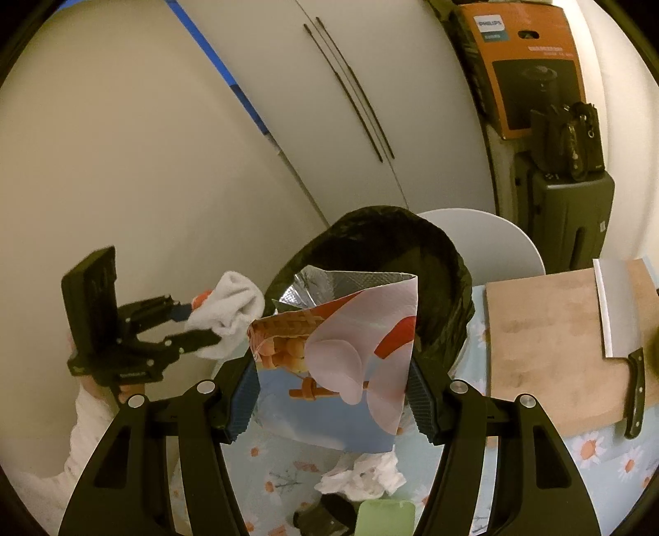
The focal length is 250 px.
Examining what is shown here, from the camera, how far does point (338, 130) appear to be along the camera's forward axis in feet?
3.545

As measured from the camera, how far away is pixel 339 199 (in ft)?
4.591

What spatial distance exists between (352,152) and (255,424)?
1.190 meters

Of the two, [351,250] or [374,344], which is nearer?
[374,344]

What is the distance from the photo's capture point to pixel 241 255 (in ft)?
2.517

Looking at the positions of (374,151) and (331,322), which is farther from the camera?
(374,151)

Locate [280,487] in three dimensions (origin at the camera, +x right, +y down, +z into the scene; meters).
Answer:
(-0.077, 0.338, 0.292)

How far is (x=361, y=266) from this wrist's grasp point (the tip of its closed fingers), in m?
0.267

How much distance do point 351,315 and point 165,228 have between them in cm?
63.6

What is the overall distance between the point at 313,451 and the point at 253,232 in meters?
0.704

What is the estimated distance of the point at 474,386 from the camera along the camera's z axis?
278mm

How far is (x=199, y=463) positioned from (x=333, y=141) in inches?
51.00

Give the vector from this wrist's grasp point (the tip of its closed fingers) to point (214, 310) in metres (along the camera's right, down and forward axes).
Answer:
(-0.097, -0.007, 0.066)

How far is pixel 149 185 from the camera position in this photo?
1.679 feet

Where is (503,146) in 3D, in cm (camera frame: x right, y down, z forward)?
(69.5, -50.9, 73.2)

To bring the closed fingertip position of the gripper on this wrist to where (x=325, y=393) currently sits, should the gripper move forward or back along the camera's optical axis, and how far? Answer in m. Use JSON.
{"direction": "back", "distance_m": 0.030}

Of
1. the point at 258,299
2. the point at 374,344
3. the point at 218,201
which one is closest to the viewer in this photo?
the point at 374,344

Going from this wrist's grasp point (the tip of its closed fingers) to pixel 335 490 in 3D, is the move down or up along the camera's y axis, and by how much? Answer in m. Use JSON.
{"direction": "down", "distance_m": 0.232}

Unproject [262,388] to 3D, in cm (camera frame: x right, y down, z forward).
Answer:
(-2.9, 5.0, 10.1)

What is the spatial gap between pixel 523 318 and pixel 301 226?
0.978 meters

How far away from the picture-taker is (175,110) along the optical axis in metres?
0.600

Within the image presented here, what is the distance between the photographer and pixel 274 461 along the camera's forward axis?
1.084ft

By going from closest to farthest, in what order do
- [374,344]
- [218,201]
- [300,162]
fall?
[374,344] → [218,201] → [300,162]

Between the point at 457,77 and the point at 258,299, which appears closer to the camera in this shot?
the point at 258,299

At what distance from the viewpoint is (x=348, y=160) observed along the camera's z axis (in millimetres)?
1193

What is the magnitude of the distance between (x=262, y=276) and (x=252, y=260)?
0.065 m

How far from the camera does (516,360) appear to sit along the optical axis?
0.830ft
